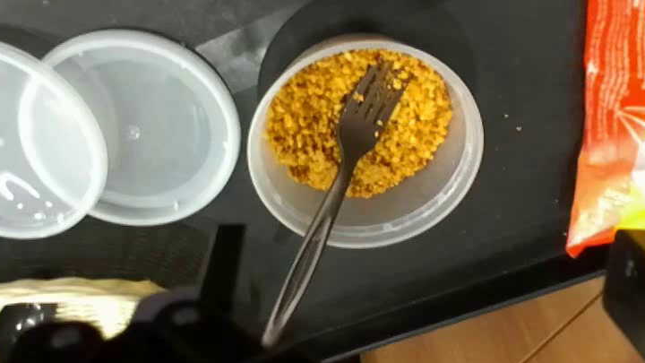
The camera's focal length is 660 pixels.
What is the true 3D distance from the dark plastic fork at (310, 248) to point (478, 158)?
(A) 38 mm
(B) 23 mm
(C) 62 mm
(D) 101 mm
Answer: D
How much distance separates the camera from the dark plastic fork at (310, 248)?
(A) 222 mm
(B) 356 mm
Answer: B
Tell me which of point (451, 311) and point (313, 117) sits nearer to the lens.
(A) point (313, 117)
(B) point (451, 311)
Answer: A
Who's closer to the camera, point (361, 282) or point (53, 28)?
(A) point (53, 28)
(B) point (361, 282)
Answer: A
